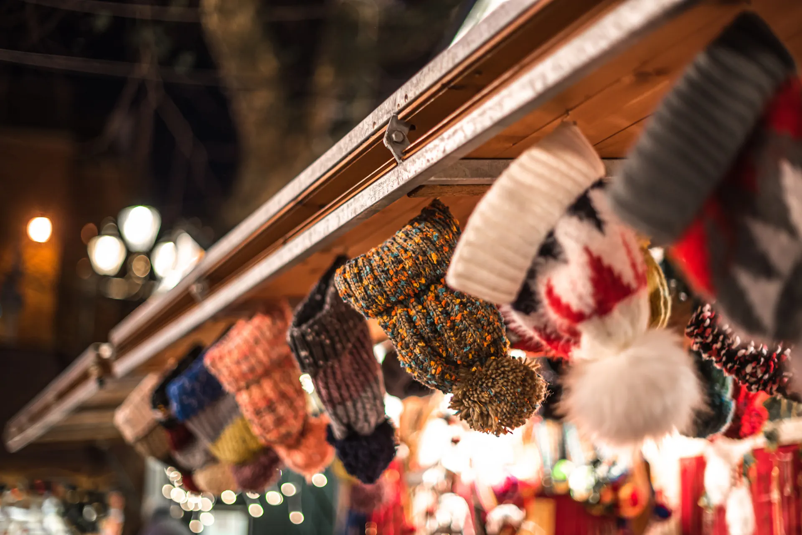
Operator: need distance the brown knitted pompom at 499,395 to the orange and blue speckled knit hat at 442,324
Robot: Around 4.0 inches.
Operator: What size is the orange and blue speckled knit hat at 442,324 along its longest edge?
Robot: around 10.0 inches
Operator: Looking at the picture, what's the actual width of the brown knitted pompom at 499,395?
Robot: The brown knitted pompom at 499,395: about 4.0 inches.
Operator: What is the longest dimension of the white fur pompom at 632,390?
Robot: Around 5.4 inches long.
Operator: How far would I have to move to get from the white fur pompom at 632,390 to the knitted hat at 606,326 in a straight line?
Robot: 2.6 inches or so.
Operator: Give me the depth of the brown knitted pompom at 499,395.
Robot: Its depth is about 45.9 inches.
